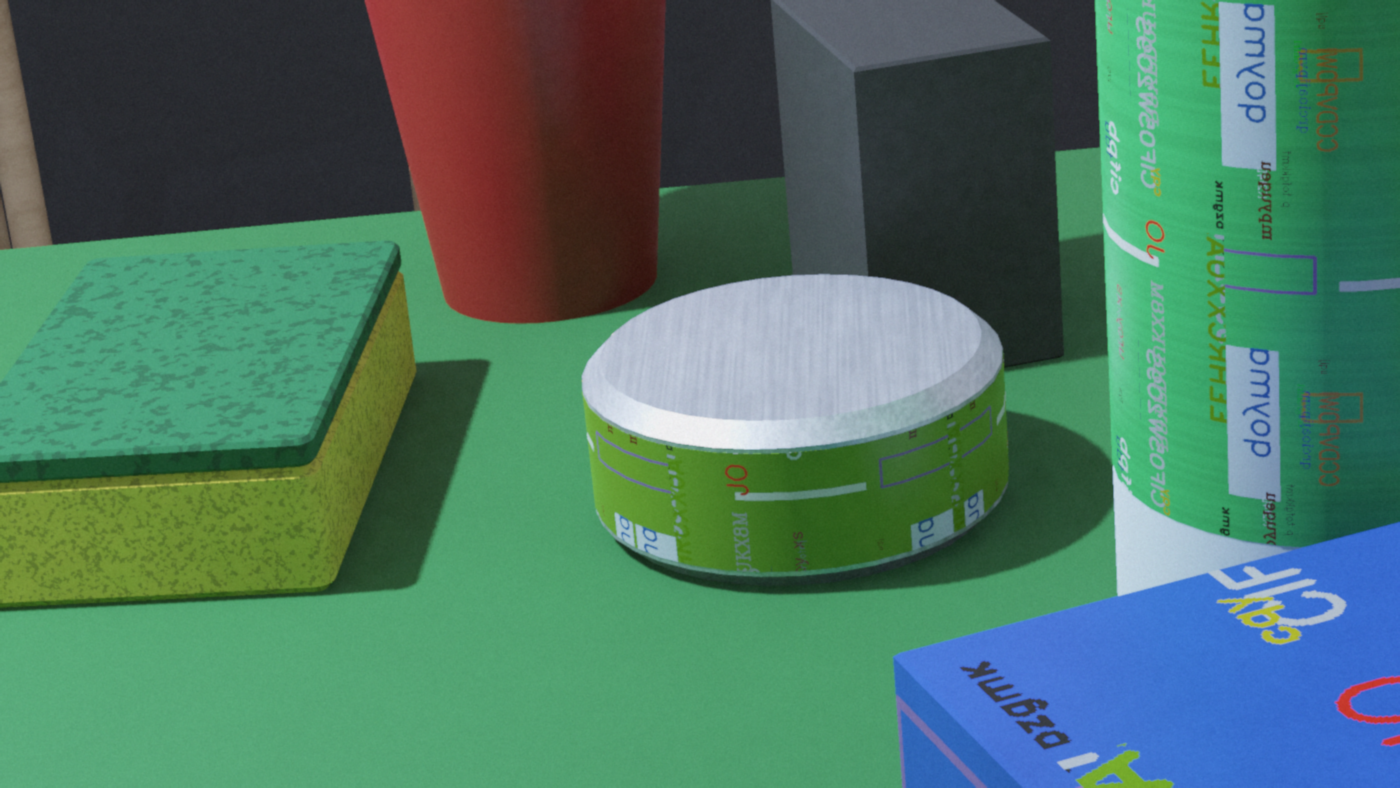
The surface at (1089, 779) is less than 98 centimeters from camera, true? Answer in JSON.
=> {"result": true}
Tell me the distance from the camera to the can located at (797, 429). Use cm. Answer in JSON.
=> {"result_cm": 56.0}
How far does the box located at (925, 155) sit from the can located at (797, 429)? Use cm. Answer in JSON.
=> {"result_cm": 10.4}
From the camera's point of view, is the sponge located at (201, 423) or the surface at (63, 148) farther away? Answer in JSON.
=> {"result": "surface at (63, 148)"}
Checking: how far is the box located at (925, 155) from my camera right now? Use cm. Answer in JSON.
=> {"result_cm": 64.1}
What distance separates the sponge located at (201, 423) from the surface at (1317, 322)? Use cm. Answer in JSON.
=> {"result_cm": 23.2}
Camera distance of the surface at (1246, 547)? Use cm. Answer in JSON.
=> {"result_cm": 48.7}
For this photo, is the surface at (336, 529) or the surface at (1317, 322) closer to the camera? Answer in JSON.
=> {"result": "surface at (1317, 322)"}
